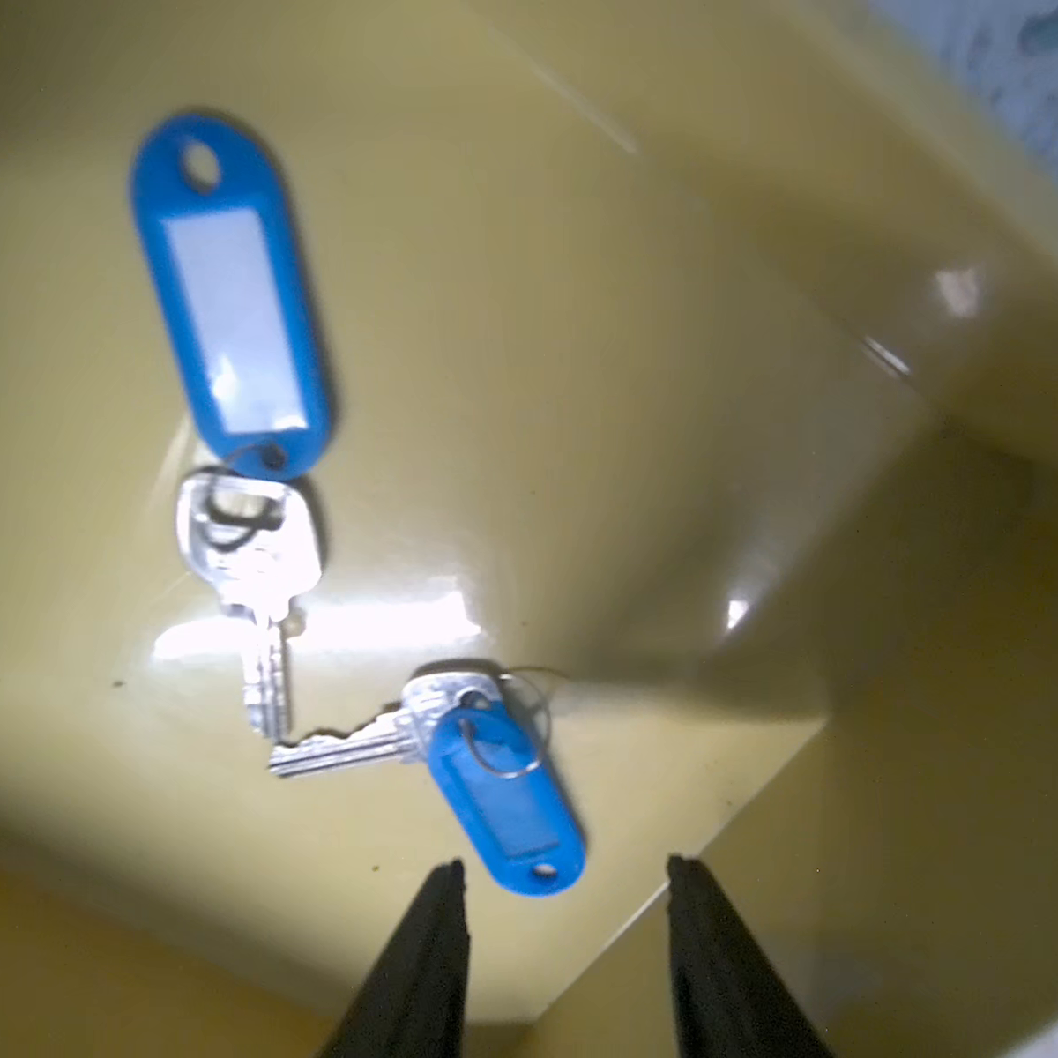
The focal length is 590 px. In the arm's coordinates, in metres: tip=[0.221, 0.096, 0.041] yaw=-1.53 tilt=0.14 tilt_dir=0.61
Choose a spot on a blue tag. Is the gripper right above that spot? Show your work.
Blue tag: at (500, 791)
Spot straight below the gripper: (568, 754)
Offset right in the picture ≈ -0.013 m
Offset up in the picture ≈ -0.006 m
Picture right, in the arm's axes = (cos(yaw), sin(yaw)) = (cos(-1.53), sin(-1.53)) = (0.041, -0.999)
Picture up, in the arm's axes = (-sin(yaw), cos(yaw)) = (0.999, 0.041)
Move = offset right × picture right + offset up × picture up = -0.013 × (0.041, -0.999) + (-0.006) × (0.999, 0.041) = (-0.007, 0.013) m
New position = tip + move = (0.221, 0.096) + (-0.007, 0.013) = (0.214, 0.109) m
Length of the move = √((-0.007)² + 0.013²) = 0.015 m
Lined up (within 0.02 m)? 0.015 < 0.02, so yes
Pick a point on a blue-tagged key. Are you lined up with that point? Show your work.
Blue-tagged key: at (212, 211)
Spot straight below the gripper: (568, 754)
Offset right in the picture ≈ -0.052 m
Offset up in the picture ≈ 0.093 m
Picture right, in the arm's axes = (cos(yaw), sin(yaw)) = (cos(-1.53), sin(-1.53)) = (0.041, -0.999)
Picture up, in the arm's axes = (-sin(yaw), cos(yaw)) = (0.999, 0.041)
Move = offset right × picture right + offset up × picture up = -0.052 × (0.041, -0.999) + 0.093 × (0.999, 0.041) = (0.091, 0.056) m
New position = tip + move = (0.221, 0.096) + (0.091, 0.056) = (0.312, 0.152) m
Length of the move = √(0.091² + 0.056²) = 0.107 m
Lined up (within 0.02 m)? 0.107 ≥ 0.02, so no
